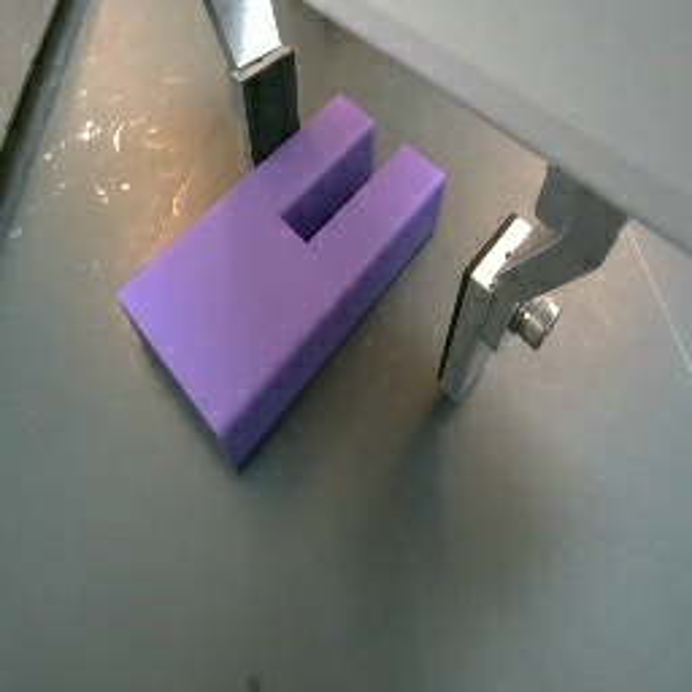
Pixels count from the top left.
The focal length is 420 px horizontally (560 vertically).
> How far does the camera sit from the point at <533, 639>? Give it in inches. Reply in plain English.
The point at <533, 639> lies at roughly 4.2 inches from the camera.
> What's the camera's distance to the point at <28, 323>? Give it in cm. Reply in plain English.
The point at <28, 323> appears at a camera distance of 14.7 centimetres.
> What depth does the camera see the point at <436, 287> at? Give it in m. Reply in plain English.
The camera is separated from the point at <436, 287> by 0.152 metres.
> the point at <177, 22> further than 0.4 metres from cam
no
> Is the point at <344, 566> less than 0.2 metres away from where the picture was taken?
yes
